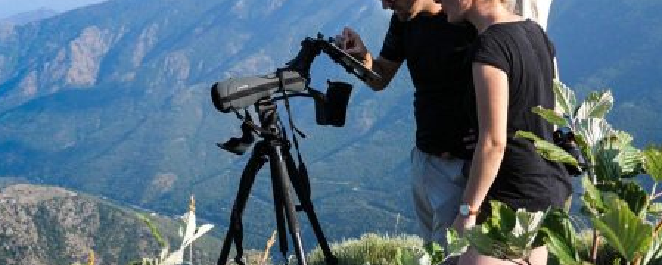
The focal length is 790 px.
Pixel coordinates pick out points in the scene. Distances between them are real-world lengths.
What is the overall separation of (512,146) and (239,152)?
3.52 ft

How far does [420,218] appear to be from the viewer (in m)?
3.62

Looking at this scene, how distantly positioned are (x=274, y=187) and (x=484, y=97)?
0.99 metres

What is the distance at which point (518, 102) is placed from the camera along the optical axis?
2.74 meters

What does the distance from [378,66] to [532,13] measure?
0.74 metres

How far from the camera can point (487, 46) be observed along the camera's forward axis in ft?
8.59

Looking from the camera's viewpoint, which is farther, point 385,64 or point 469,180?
point 385,64

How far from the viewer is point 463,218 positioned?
8.75ft

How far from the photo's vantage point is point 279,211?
327cm

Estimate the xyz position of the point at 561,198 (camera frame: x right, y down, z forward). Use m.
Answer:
(0.85, 0.24, 2.95)

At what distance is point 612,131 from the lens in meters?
1.32

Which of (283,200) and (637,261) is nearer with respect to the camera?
(637,261)

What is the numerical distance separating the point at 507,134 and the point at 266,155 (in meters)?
0.98

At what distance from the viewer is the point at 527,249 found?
3.73ft

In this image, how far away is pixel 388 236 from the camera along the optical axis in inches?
359

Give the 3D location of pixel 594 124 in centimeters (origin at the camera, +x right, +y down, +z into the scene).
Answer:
(44, -1, 133)

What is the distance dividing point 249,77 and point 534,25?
3.68 ft

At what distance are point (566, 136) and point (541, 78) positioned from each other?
1.16m

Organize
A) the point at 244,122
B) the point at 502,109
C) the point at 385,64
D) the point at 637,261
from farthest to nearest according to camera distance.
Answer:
the point at 385,64 > the point at 244,122 > the point at 502,109 > the point at 637,261

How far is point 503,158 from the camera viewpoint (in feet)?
9.51

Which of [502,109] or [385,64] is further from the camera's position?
[385,64]

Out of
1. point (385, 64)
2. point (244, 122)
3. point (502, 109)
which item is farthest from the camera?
point (385, 64)

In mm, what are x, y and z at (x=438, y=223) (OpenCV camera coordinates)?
(450, 378, 3349)
